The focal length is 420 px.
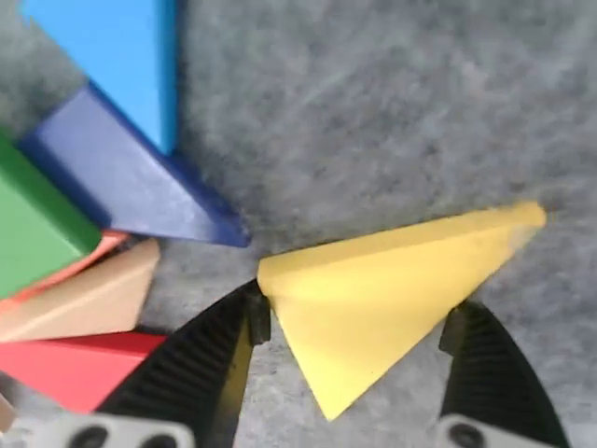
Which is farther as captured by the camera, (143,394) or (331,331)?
(331,331)

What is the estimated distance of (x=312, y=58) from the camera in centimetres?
8.4

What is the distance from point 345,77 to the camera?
0.086 metres

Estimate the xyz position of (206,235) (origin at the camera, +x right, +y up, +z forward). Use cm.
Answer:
(-2.1, -0.4, 9.9)

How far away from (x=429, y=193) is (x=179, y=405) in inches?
2.77

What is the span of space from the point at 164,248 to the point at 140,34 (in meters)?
0.057

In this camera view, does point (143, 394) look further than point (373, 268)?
No

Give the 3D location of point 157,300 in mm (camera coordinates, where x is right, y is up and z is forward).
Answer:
(-41, -24, 126)

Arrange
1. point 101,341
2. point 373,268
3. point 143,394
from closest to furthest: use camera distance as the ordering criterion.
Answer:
point 143,394
point 373,268
point 101,341

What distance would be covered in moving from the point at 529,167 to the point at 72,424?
10.4 centimetres

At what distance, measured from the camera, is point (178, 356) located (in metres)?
0.093

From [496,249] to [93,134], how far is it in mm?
94

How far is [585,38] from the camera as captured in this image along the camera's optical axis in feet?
0.258

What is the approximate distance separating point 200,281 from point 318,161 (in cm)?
5.1

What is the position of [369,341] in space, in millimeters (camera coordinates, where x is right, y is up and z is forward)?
(21, -35, 120)

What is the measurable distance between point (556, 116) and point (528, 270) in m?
0.043

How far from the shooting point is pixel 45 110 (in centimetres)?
9.2

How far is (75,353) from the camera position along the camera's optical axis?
12.6 cm

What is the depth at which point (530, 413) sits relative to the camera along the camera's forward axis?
7.9cm

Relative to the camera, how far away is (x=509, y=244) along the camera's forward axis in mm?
102

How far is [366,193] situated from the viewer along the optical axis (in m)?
0.101

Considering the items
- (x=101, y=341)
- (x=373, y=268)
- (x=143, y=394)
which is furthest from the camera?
(x=101, y=341)

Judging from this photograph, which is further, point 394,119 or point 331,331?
point 331,331
